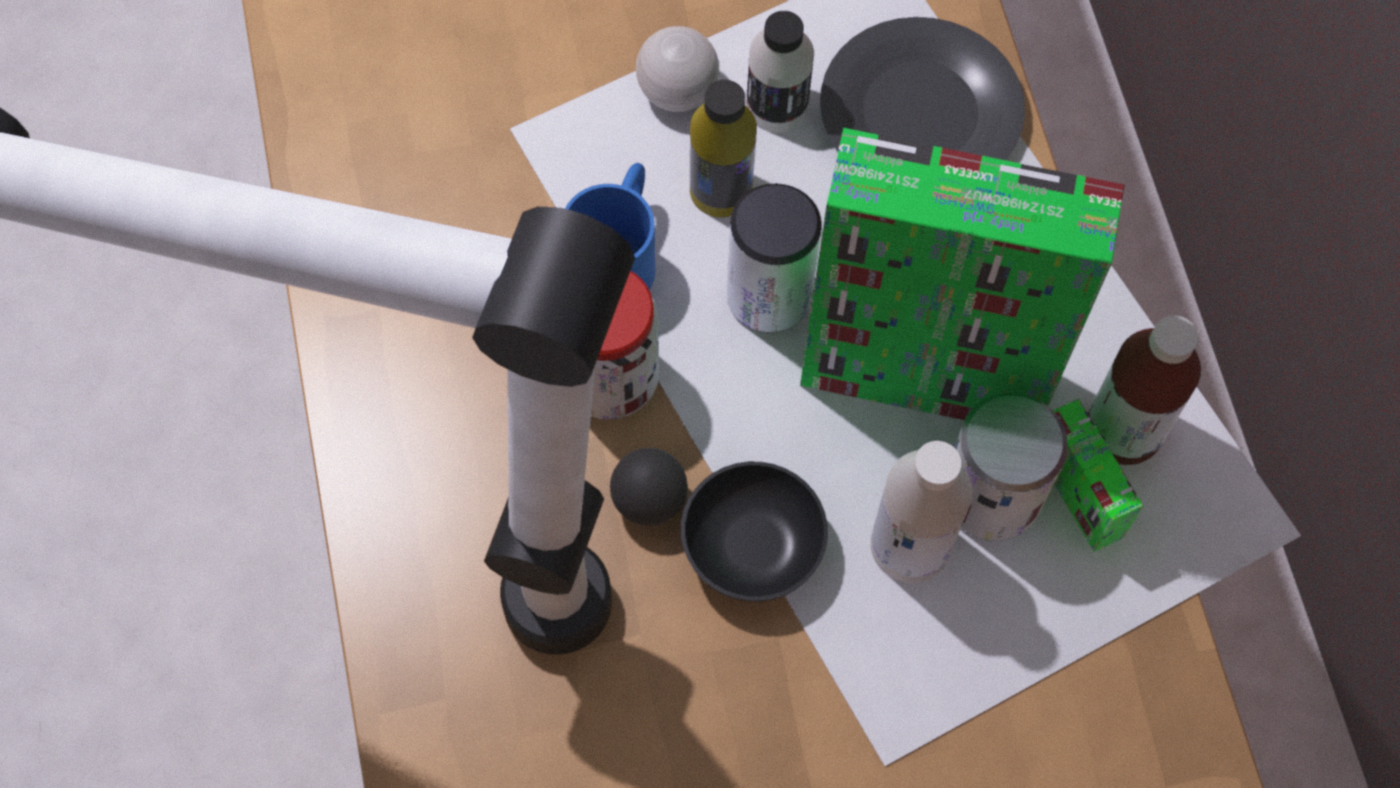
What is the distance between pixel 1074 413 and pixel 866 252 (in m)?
0.235

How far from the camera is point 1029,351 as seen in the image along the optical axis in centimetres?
135.9

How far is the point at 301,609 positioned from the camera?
6.881 feet

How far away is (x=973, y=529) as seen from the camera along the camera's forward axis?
1.437 m

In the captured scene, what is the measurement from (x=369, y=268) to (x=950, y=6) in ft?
2.652

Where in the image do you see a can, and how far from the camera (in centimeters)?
[1009, 463], 135.7 centimeters

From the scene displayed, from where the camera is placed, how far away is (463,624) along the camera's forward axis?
1.424 m

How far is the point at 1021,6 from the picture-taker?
7.903 feet

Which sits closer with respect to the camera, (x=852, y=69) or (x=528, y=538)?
(x=528, y=538)

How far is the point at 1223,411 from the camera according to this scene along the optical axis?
2200mm

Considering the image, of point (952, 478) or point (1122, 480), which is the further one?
point (1122, 480)

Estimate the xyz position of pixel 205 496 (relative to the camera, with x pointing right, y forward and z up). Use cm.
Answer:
(-53.6, 214.6, -11.1)

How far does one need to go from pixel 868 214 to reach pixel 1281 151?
850 mm

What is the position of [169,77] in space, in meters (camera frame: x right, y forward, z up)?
(-0.631, 2.354, 0.376)

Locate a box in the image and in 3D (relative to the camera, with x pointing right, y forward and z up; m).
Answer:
(952, 275), at (0.164, 1.284, 0.077)

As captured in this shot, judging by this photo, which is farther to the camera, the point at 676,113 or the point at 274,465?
the point at 274,465

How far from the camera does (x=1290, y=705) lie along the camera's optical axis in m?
2.069

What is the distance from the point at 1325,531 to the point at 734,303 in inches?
32.54

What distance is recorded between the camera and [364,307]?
1.522 metres
